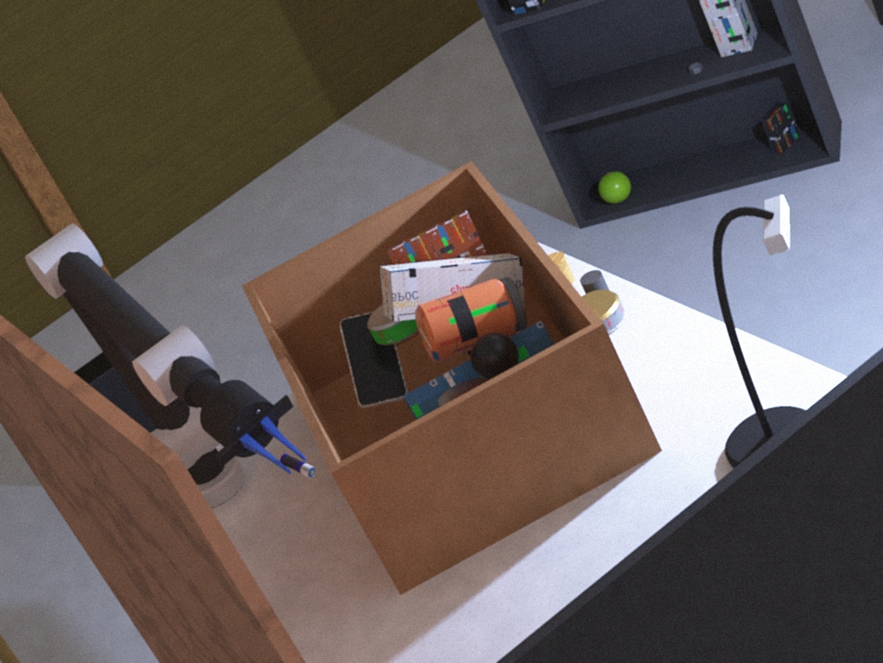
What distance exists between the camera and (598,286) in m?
3.188

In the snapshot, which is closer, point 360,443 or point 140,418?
point 360,443

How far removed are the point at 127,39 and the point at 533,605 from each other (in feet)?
10.464

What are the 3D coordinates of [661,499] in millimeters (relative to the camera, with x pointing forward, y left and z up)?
(2764, -287, -218)

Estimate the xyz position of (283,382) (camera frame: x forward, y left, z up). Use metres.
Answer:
(4.894, 0.365, -0.116)

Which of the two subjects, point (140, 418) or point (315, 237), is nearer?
point (140, 418)

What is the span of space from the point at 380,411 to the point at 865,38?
7.576ft

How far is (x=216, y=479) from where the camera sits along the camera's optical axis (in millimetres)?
3185

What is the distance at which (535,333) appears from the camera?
296.6cm

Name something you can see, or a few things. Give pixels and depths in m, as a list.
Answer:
- box (441, 280): 2.999 m
- battery (297, 465): 2.690 m

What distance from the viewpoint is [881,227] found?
14.421 ft

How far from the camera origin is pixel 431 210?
3.260m

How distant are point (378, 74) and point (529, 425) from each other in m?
3.308

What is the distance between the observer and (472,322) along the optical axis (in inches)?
115.10

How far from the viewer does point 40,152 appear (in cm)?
549.6

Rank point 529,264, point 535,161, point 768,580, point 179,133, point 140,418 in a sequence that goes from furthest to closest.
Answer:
point 179,133
point 535,161
point 140,418
point 529,264
point 768,580

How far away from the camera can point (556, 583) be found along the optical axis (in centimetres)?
271.5

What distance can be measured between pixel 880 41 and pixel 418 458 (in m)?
2.653
